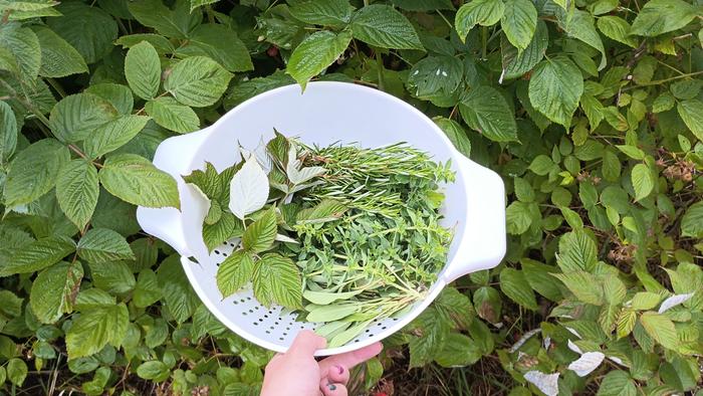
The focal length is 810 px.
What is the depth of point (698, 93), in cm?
87.0
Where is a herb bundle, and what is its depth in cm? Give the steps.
Location: (329, 229)
Endpoints: (207, 215), (450, 241)
Size in pixels = √((450 − 207)² + (241 − 215)²) = 244 px
True size ≈ 23.5 cm
Depth = focal length × true size ÷ size in pixels = 810 × 23.5 ÷ 244 = 78.0 cm
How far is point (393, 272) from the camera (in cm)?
76.9
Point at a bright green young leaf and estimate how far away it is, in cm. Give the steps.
Location: (139, 181)
Endpoints: (102, 166), (179, 199)
Size in pixels = √((179 − 102)² + (199 − 166)²) = 84 px
True size ≈ 7.0 cm
Depth = focal length × true size ÷ size in pixels = 810 × 7.0 ÷ 84 = 67.5 cm
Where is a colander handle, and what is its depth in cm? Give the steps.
Location: (480, 222)
Endpoints: (474, 271), (485, 168)
Size in pixels = √((485 − 474)² + (271 − 168)²) = 104 px
True size ≈ 9.4 cm
Depth = focal length × true size ÷ size in pixels = 810 × 9.4 ÷ 104 = 73.2 cm
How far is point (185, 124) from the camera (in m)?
0.747
